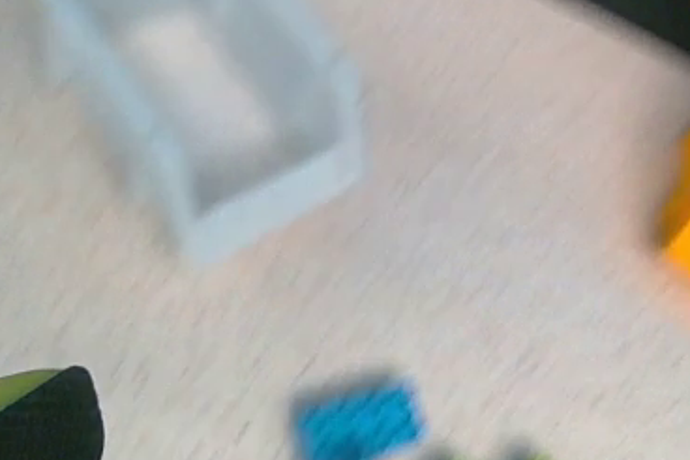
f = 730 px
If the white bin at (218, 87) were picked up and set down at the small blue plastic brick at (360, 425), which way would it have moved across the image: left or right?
right
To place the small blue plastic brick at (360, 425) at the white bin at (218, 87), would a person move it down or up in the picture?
up
